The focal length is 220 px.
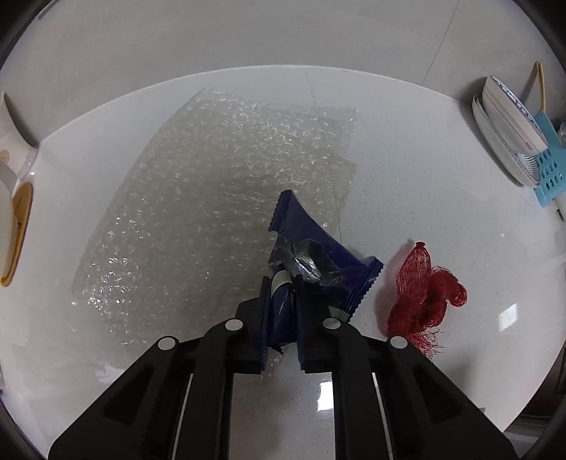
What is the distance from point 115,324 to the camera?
117 mm

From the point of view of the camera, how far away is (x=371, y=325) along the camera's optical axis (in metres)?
0.124

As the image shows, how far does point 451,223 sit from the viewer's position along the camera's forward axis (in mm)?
152

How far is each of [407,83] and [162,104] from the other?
0.343m

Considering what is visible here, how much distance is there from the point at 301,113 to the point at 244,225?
0.413ft

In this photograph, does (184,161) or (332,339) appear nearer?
(332,339)

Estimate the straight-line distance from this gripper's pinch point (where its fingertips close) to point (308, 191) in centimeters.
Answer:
7.2

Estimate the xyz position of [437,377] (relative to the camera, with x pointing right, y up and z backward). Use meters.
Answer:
(0.046, -0.042, -0.040)

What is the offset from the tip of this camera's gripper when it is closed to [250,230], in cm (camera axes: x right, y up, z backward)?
(-2.0, 3.6, -1.4)

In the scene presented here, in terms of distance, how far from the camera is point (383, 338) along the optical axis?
0.397ft

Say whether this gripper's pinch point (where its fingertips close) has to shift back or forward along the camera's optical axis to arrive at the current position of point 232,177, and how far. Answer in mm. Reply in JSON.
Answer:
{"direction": "forward", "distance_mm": 28}

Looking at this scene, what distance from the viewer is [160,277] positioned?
0.131m

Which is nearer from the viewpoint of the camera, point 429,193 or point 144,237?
point 144,237

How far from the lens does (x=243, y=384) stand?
110 mm

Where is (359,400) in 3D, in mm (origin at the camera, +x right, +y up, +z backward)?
(19, -41, -39)

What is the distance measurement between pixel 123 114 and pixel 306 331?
0.311 m

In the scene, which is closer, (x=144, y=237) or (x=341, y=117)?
(x=144, y=237)

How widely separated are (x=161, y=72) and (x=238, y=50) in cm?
10.7

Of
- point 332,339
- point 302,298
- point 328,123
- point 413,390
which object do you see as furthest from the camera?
point 328,123

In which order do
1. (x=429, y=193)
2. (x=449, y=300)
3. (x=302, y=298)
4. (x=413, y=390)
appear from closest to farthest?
(x=413, y=390)
(x=302, y=298)
(x=449, y=300)
(x=429, y=193)

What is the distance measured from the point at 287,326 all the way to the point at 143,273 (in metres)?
0.109

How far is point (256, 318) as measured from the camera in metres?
0.077

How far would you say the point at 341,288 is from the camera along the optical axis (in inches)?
3.58

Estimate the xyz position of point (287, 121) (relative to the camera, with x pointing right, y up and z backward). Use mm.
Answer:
(5, 103, -182)

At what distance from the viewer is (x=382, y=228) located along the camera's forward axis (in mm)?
148

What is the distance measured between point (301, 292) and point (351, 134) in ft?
0.519

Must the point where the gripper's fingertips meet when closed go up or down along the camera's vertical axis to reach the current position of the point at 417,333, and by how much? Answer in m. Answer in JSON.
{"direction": "down", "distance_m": 0.033}
